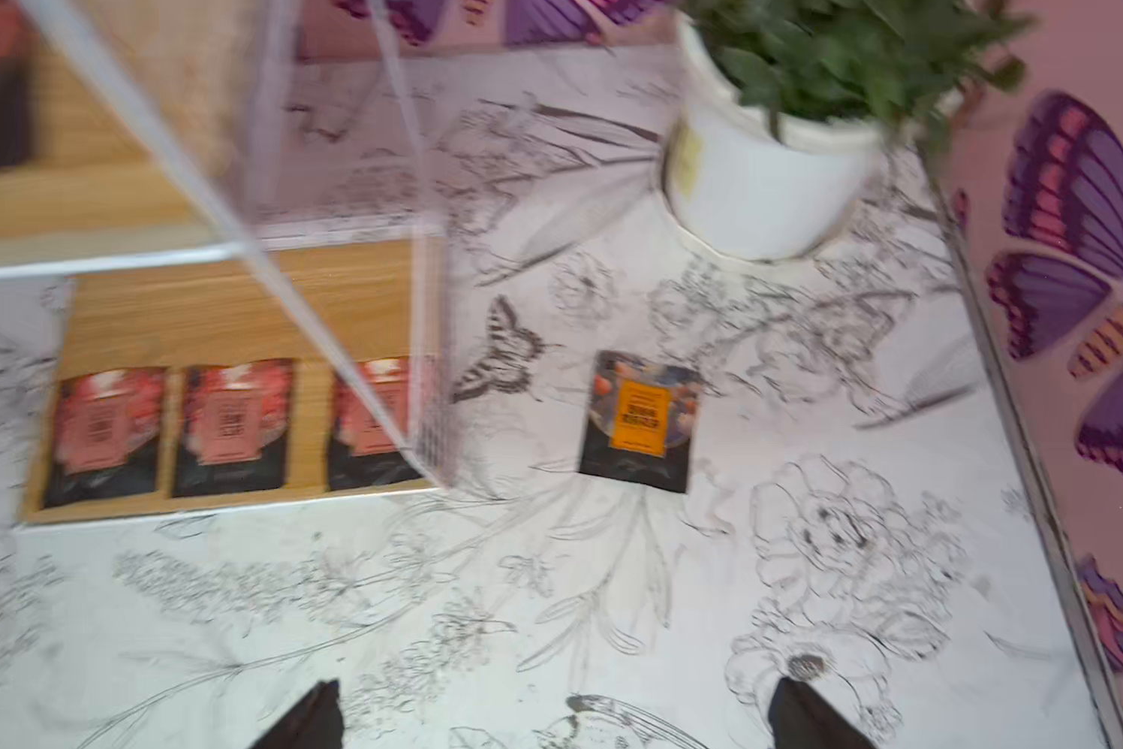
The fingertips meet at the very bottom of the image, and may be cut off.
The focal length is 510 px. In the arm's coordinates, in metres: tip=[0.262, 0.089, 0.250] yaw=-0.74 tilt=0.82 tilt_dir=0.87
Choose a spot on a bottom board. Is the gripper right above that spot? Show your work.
Bottom board: pixel (175, 317)
Going straight down, the gripper lands at: (570, 653)
Error right in the picture ~ -0.304 m
Error up in the picture ~ 0.219 m
Picture right, in the arm's axes = (cos(yaw), sin(yaw)) = (cos(-0.74), sin(-0.74)) = (0.738, -0.674)
Picture up, in the arm's axes = (-sin(yaw), cos(yaw)) = (0.674, 0.738)
Move = error right * picture right + error up * picture up = -0.304 * (0.738, -0.674) + 0.219 * (0.674, 0.738) = (-0.077, 0.367) m
Goal = tip + move = (0.262, 0.089) + (-0.077, 0.367) = (0.185, 0.456) m
Length of the move = sqrt((-0.077)**2 + 0.367**2) = 0.375 m
Lined up (within 0.02 m)? 0.375 >= 0.02, so no
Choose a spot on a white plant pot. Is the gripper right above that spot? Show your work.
White plant pot: pixel (760, 195)
Going straight down, the gripper lands at: (570, 653)
Error right in the picture ~ 0.123 m
Error up in the picture ~ 0.258 m
Picture right, in the arm's axes = (cos(yaw), sin(yaw)) = (cos(-0.74), sin(-0.74)) = (0.738, -0.674)
Picture up, in the arm's axes = (-sin(yaw), cos(yaw)) = (0.674, 0.738)
Move = error right * picture right + error up * picture up = 0.123 * (0.738, -0.674) + 0.258 * (0.674, 0.738) = (0.265, 0.108) m
Goal = tip + move = (0.262, 0.089) + (0.265, 0.108) = (0.527, 0.197) m
Length of the move = sqrt(0.265**2 + 0.108**2) = 0.286 m
Lined up (within 0.02 m)? 0.286 >= 0.02, so no
